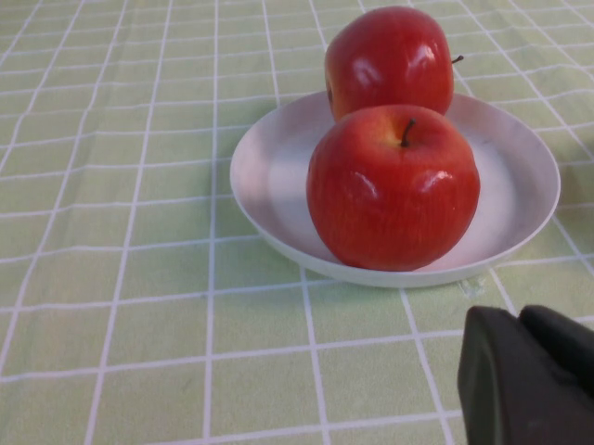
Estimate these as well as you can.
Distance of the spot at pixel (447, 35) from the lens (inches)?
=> 20.0 inches
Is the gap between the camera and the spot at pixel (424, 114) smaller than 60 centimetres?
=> yes
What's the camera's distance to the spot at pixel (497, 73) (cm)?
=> 44.9 centimetres
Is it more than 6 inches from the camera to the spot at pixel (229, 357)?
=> yes
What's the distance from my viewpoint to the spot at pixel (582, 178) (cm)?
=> 34.5 centimetres
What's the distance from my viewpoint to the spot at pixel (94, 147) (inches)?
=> 15.6 inches
